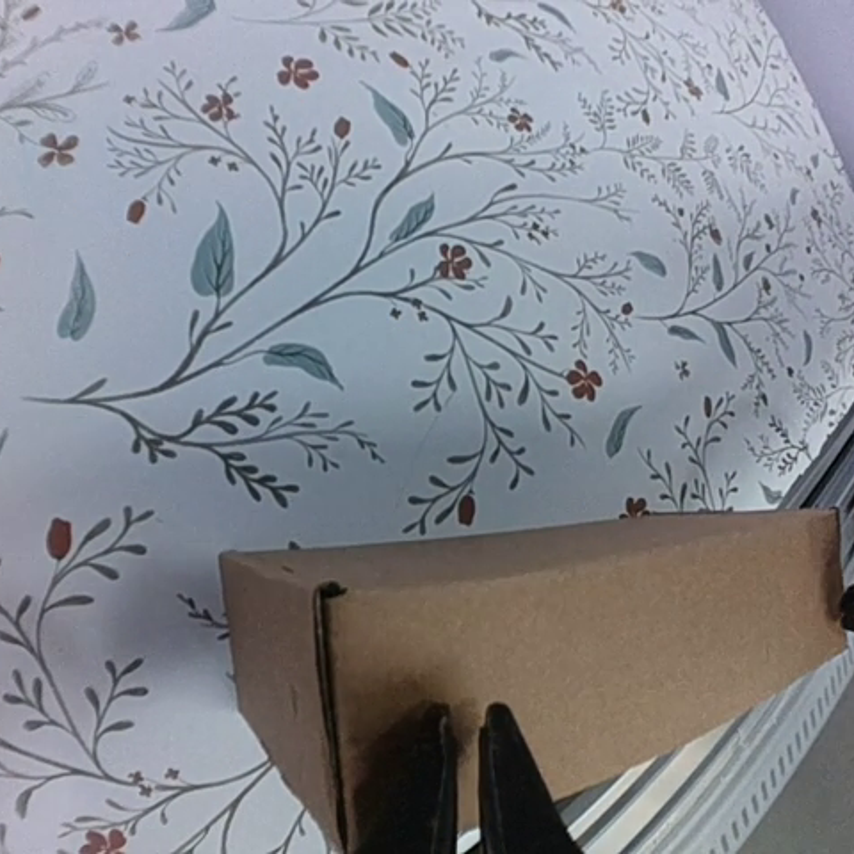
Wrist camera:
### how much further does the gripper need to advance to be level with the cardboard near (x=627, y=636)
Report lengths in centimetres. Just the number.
3

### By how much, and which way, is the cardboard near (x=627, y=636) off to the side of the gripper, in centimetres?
3 right

